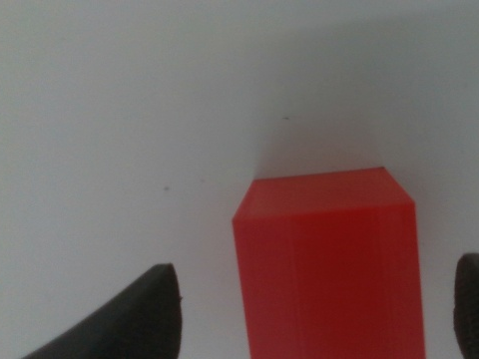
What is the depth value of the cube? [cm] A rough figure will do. 13
